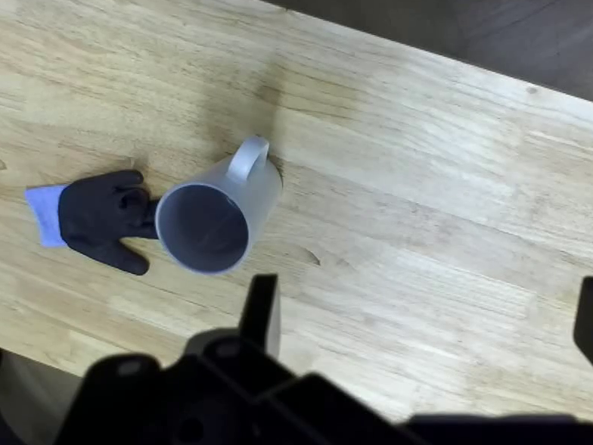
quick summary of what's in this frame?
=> A light-colored mug and a dark glove-like item with a blue cuff sit on a pale wooden surface, with black gripper parts at the edge of the view.
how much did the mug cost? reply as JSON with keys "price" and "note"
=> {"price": null, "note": "can't tell the price from a photo"}
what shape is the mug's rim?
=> Round
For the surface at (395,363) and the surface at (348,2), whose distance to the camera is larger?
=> the surface at (348,2)
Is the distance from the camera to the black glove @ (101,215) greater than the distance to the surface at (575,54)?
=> no
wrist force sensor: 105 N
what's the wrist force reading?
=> 105 N
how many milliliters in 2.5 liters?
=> 2.5 liters is 2500 milliliters.
